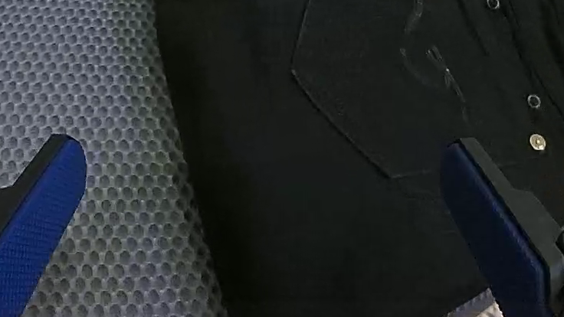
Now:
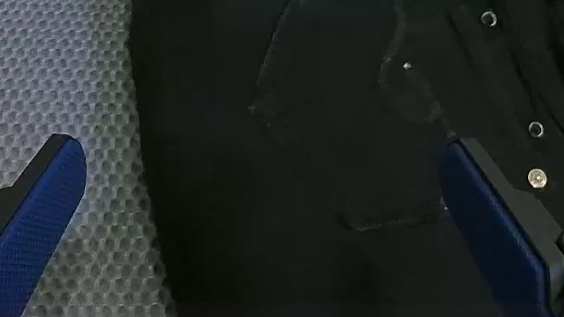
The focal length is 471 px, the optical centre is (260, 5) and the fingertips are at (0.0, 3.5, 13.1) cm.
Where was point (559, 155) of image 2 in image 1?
[553, 129]
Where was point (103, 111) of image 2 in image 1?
[121, 91]
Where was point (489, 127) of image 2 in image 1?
[494, 101]
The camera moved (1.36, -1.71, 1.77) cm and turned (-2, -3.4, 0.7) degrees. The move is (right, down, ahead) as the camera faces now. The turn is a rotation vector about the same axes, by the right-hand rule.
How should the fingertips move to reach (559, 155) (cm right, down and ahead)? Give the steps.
Match in image 1: (553, 129)
Lens distortion: too large to triangulate
Depth ≈ 20.5 cm
Right of the camera ≈ 15.9 cm
Down from the camera ≈ 8.0 cm
Offset = (right, down, depth) - fingertips = (15.9, 8.0, 20.5) - (0.0, 3.5, 13.1) = (15.9, 4.5, 7.4) cm
Between the fingers? no
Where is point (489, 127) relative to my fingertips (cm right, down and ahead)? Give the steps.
Match in image 1: (494, 101)
Lens distortion: too large to triangulate
Depth ≈ 20.2 cm
Right of the camera ≈ 11.0 cm
Down from the camera ≈ 5.8 cm
Offset = (right, down, depth) - fingertips = (11.0, 5.8, 20.2) - (0.0, 3.5, 13.1) = (11.0, 2.3, 7.1) cm
Between the fingers? no
